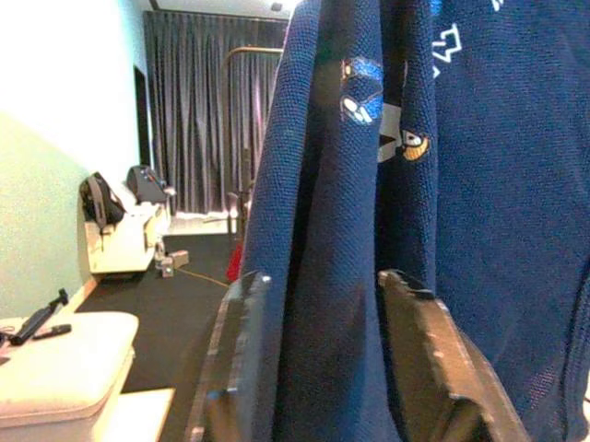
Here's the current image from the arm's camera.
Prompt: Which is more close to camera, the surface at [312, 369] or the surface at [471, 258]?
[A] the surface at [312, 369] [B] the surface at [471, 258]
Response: A

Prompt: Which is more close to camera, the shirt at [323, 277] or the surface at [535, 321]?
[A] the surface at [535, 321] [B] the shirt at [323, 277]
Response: B

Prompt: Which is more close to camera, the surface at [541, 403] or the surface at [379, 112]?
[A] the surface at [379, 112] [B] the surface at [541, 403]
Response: A

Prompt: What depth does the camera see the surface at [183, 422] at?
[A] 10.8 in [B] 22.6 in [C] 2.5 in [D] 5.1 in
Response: C

